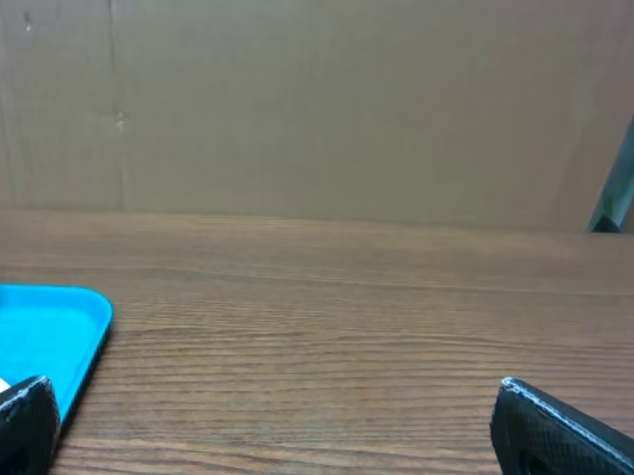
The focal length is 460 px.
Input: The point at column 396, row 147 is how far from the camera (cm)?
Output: Close to 61.4cm.
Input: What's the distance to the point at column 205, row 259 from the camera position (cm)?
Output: 50.3cm.
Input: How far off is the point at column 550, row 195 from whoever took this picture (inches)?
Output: It's roughly 26.3in from the lens.
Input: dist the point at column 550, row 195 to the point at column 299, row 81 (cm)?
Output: About 38.6cm, straight-line.
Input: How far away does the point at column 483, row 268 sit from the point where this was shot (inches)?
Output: Roughly 21.8in.
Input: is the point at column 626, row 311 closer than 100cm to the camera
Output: yes
